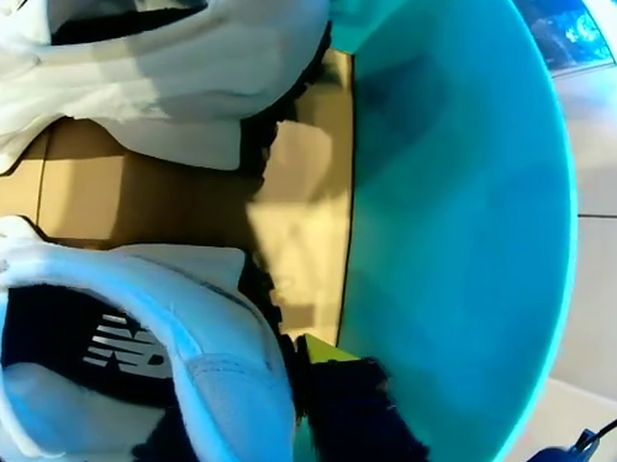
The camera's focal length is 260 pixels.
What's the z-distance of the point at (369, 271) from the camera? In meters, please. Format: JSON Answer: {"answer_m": 0.148}
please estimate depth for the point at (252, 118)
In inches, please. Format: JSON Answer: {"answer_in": 4.3}
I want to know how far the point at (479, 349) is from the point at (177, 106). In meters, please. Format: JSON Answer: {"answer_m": 0.143}
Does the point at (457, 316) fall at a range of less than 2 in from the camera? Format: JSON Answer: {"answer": false}
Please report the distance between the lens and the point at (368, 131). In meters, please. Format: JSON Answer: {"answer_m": 0.157}
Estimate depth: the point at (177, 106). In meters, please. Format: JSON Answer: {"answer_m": 0.080}
